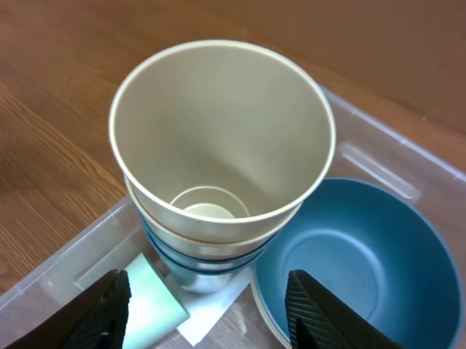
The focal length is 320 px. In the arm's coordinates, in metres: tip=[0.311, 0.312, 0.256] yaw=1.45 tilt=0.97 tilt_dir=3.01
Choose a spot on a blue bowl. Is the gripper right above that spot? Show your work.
Blue bowl: pixel (356, 238)
Spot straight below the gripper: (198, 338)
Error right in the picture ≈ 0.167 m
Error up in the picture ≈ 0.093 m
Picture right, in the arm's axes = (cos(yaw), sin(yaw)) = (cos(1.45), sin(1.45)) = (0.121, 0.993)
Picture up, in the arm's axes = (-sin(yaw), cos(yaw)) = (-0.993, 0.121)
Move = error right * picture right + error up * picture up = 0.167 * (0.121, 0.993) + 0.093 * (-0.993, 0.121) = (-0.072, 0.177) m
New position = tip + move = (0.311, 0.312) + (-0.072, 0.177) = (0.239, 0.489) m
Distance to move = sqrt((-0.072)^2 + 0.177^2) = 0.191 m
Lined up (within 0.02 m)? 0.191 >= 0.02, so no
